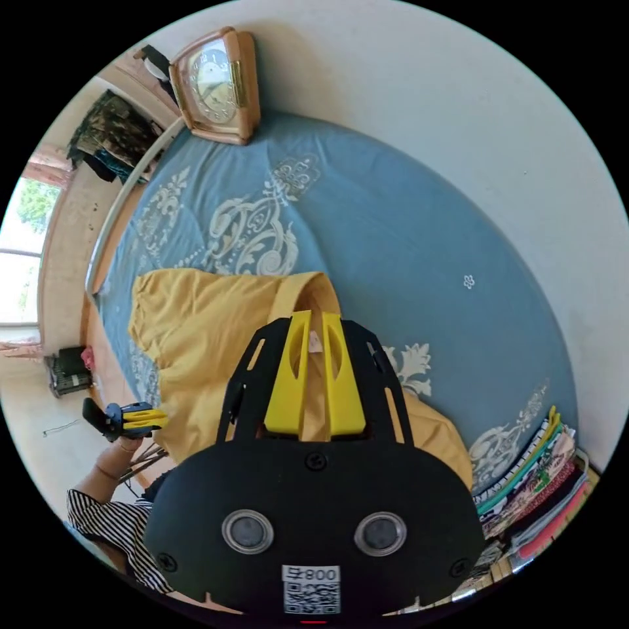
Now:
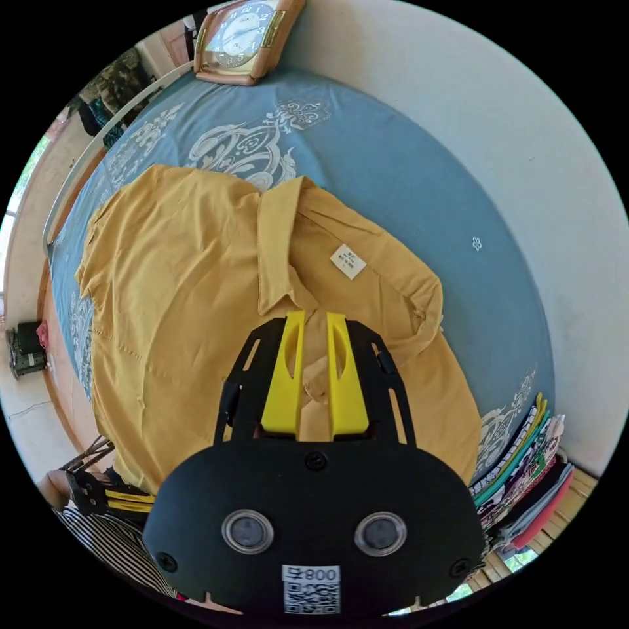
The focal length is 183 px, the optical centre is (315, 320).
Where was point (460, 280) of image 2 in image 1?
[451, 322]
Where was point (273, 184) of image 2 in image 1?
[282, 262]
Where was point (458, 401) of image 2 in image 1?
[452, 424]
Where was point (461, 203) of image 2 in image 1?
[454, 240]
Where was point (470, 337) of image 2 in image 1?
[463, 370]
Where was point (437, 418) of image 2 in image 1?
[432, 438]
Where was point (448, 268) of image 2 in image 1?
[438, 314]
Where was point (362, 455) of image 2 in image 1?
on the gripper
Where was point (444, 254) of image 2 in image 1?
[434, 301]
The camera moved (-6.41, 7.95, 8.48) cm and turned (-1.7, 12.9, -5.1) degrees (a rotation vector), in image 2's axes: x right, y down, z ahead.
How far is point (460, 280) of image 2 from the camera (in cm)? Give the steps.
In image 1: (451, 322)
Lens distortion: too large to triangulate
Depth ≈ 24.8 cm
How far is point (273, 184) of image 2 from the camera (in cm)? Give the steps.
In image 1: (282, 262)
Lens distortion: too large to triangulate
Depth ≈ 23.5 cm
